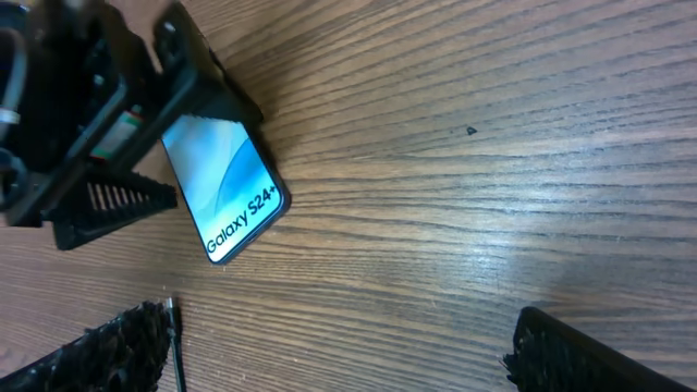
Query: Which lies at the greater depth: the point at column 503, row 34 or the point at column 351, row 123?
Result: That would be the point at column 351, row 123.
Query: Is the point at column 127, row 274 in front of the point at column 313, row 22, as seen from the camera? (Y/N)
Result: N
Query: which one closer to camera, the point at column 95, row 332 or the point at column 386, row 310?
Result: That's the point at column 95, row 332.
